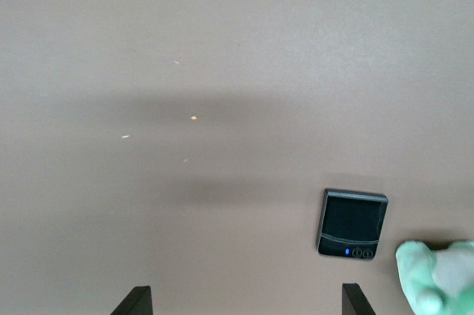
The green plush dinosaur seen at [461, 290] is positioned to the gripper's right.
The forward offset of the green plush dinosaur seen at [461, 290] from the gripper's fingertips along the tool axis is 12 centimeters.
